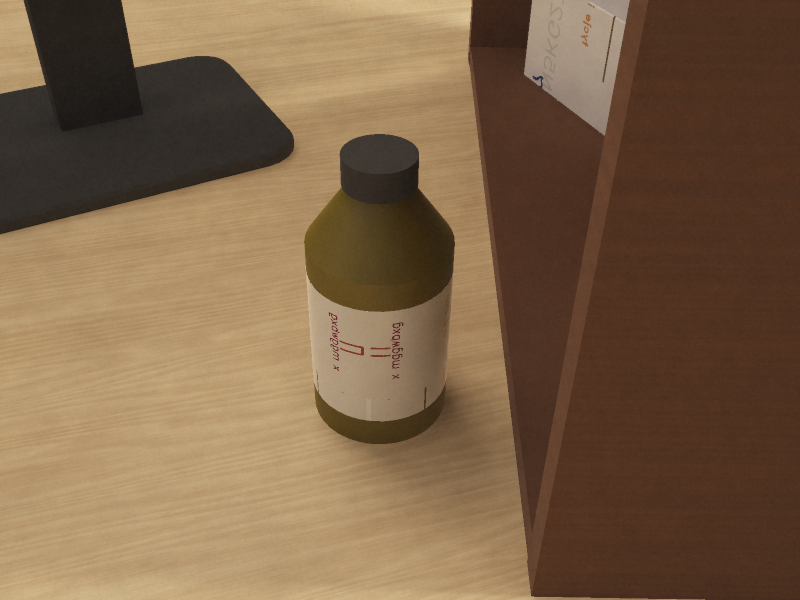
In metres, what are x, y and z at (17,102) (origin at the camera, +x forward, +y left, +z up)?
(0.612, 0.270, 0.139)

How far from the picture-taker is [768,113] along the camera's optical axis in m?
0.200

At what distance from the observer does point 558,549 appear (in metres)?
0.309

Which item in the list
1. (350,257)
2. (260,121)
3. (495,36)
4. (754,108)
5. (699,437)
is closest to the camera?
(754,108)

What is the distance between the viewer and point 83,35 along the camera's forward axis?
0.551m

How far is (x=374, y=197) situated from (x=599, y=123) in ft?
0.986

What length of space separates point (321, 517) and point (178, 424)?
0.085 metres

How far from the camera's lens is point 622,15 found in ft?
1.752

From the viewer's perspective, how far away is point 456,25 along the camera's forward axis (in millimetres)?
756

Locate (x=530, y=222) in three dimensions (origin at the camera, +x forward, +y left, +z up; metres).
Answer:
(0.495, -0.075, 0.044)

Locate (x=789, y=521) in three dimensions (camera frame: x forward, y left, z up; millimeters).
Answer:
(297, -133, -76)

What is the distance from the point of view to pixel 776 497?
289 millimetres

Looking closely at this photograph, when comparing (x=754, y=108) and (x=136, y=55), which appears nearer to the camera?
(x=754, y=108)

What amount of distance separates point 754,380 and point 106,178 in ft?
1.353

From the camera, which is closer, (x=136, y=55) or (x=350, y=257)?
(x=350, y=257)

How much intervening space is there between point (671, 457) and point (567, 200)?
0.261 metres

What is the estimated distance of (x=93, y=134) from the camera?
0.578m

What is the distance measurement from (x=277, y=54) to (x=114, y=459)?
0.424 meters

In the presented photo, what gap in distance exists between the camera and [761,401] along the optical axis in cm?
26.0

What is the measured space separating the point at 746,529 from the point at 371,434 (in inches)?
6.18

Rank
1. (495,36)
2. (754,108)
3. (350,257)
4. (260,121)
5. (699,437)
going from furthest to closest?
(495,36) > (260,121) > (350,257) > (699,437) > (754,108)

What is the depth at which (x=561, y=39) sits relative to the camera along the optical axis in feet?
1.934

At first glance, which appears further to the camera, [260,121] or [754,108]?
[260,121]
